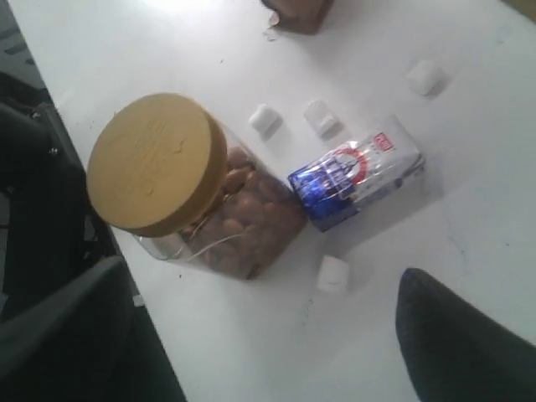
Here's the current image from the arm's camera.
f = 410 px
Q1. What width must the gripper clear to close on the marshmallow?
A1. 2.5 cm.

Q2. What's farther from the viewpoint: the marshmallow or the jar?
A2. The marshmallow.

